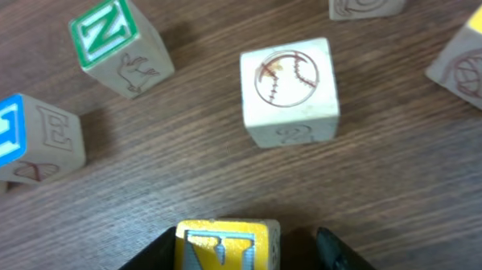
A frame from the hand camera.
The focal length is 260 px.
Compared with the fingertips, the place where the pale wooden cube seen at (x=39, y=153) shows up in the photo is higher.
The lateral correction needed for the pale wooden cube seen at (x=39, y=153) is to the left.
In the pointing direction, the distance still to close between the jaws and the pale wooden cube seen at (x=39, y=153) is 2.8 cm.
